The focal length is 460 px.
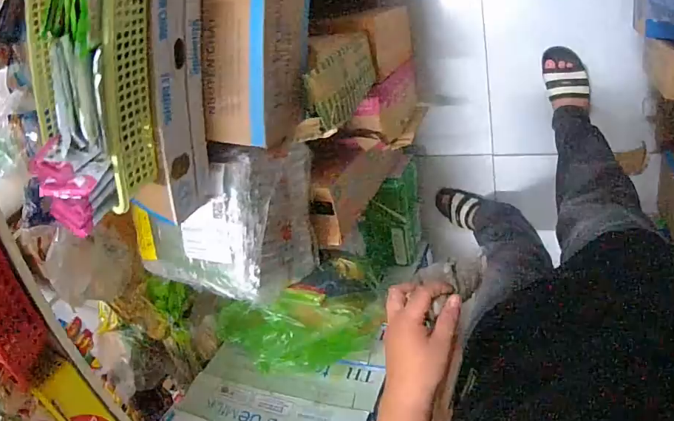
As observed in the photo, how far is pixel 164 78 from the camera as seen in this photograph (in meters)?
0.519

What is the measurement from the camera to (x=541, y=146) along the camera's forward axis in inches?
40.90

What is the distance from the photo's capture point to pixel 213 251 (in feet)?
2.277

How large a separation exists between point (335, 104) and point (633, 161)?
82.0 centimetres

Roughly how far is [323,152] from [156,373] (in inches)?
32.74

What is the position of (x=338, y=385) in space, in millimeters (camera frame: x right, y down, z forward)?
(-11, 360, 894)

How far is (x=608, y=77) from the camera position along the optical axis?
92.0cm

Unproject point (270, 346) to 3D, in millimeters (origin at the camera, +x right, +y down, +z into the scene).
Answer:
(-122, 234, 761)

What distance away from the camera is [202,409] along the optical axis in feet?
2.963

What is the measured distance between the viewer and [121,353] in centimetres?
110.4

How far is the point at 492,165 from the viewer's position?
117.0 cm

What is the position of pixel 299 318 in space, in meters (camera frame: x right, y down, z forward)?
(-0.070, 0.187, 0.776)

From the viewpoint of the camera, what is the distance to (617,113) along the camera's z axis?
0.953m

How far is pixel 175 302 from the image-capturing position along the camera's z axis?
913 millimetres
